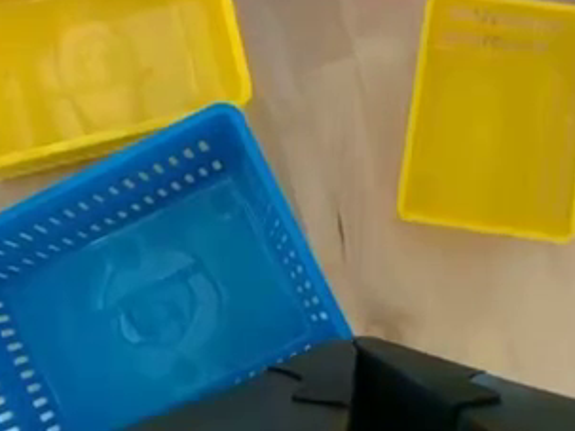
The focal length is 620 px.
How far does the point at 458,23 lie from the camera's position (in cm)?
43.8

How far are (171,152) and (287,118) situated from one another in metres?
0.215

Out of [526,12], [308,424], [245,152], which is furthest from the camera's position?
[526,12]

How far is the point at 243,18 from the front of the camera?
1.562ft

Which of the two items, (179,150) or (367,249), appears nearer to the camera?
(179,150)

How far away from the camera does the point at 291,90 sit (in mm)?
466

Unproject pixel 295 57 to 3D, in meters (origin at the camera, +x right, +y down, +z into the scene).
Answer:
(0.006, -0.117, 0.470)

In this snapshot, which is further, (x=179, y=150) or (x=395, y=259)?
(x=395, y=259)

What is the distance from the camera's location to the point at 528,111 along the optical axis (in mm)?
450

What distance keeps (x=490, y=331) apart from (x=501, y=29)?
211 millimetres

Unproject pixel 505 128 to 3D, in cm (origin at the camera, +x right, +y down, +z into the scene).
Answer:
(15.9, -6.3, 45.0)

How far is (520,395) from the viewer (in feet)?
0.219

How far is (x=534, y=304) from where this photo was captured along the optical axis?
0.433 metres

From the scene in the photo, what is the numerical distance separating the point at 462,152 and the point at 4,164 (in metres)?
0.310

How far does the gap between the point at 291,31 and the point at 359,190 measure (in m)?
0.132

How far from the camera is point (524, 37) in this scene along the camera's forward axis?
438 millimetres

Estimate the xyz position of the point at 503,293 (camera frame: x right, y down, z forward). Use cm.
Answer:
(15.5, 5.6, 43.5)

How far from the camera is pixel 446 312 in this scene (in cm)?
43.5

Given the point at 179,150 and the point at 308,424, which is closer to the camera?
the point at 308,424

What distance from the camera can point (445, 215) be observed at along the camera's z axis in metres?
0.439

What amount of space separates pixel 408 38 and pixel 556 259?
0.195 m

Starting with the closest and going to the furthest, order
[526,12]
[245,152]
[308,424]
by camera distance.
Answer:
[308,424], [245,152], [526,12]

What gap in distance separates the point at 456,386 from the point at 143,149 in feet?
0.661
